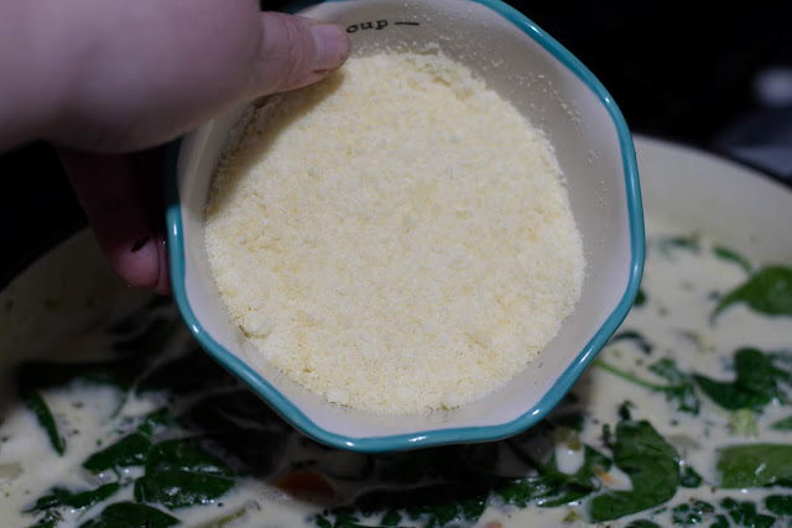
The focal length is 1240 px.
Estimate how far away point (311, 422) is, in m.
0.33
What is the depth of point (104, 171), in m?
0.37
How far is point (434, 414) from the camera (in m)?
0.35
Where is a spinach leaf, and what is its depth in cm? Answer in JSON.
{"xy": [671, 390], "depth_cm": 43.8}
